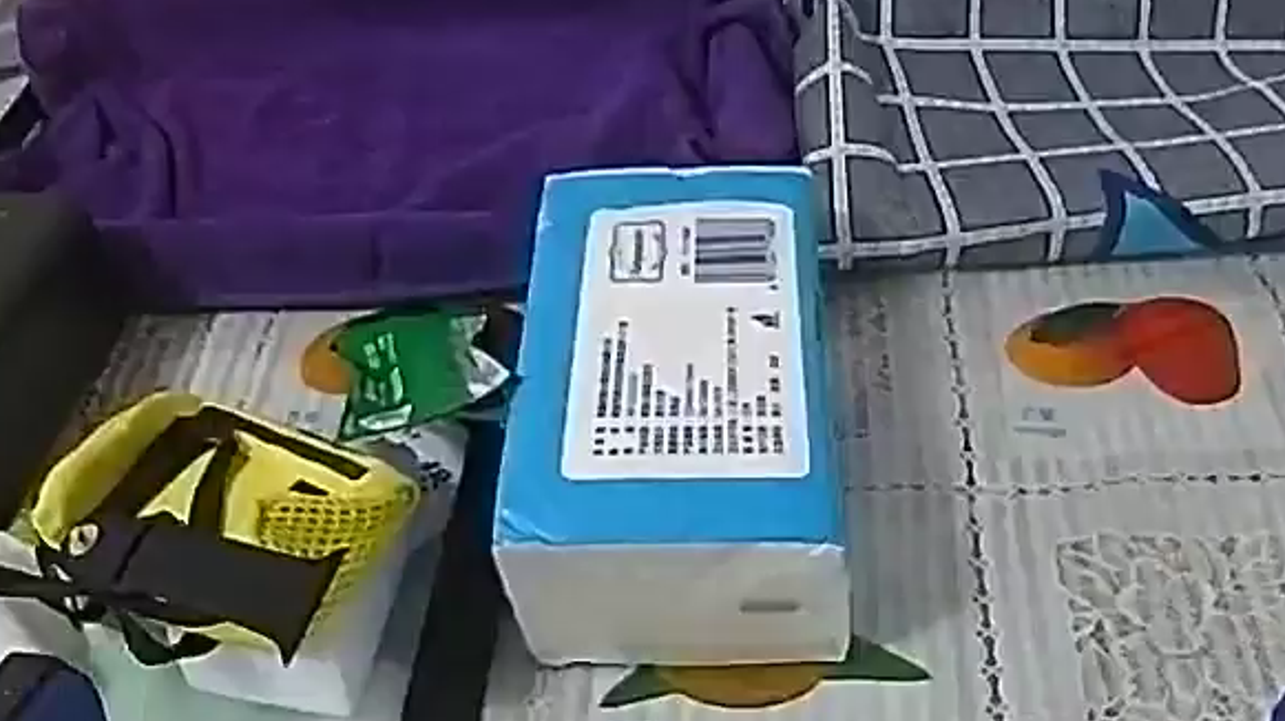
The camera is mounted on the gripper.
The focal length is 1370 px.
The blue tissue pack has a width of 3 inches.
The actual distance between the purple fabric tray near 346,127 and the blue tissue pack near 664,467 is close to 12 inches.
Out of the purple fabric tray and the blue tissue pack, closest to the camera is the blue tissue pack.
